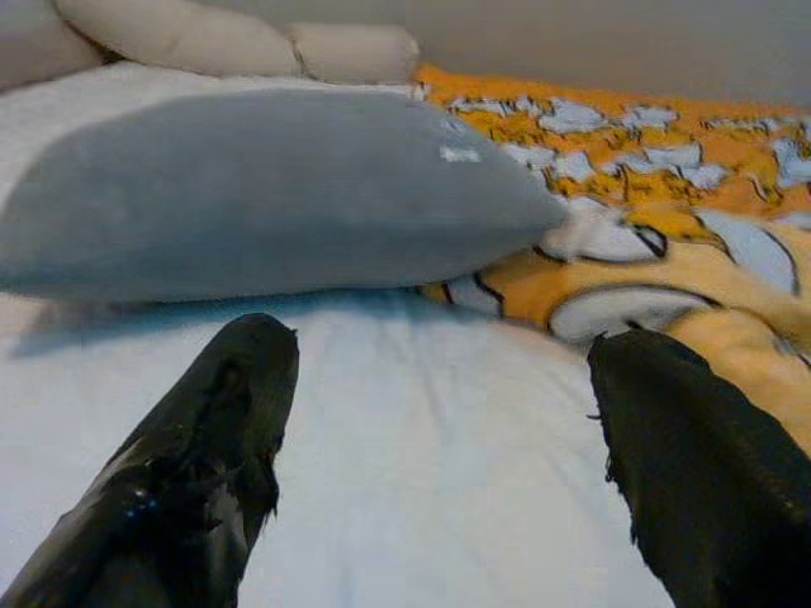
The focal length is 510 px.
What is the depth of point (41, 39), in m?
0.97
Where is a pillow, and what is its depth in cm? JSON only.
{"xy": [387, 62], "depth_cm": 109.4}
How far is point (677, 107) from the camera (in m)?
1.05
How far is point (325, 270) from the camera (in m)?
0.40
